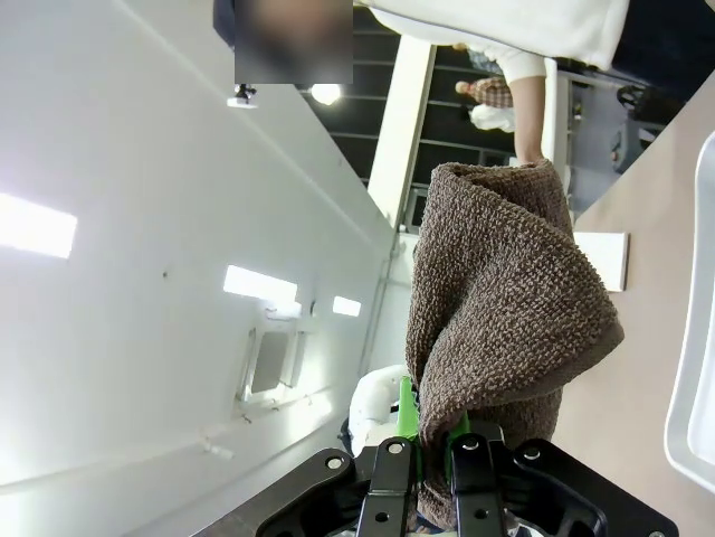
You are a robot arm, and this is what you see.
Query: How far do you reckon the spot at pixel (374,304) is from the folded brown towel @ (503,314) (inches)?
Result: Somewhere around 232.5 inches.
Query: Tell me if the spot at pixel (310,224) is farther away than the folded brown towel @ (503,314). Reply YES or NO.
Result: YES
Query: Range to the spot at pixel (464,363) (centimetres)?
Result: About 10.9 centimetres from the camera.
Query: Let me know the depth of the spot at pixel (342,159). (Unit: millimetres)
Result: 4013 millimetres.
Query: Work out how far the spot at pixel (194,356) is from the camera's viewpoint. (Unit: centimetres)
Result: That's 236.7 centimetres.
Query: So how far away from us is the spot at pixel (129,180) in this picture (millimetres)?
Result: 1691 millimetres.
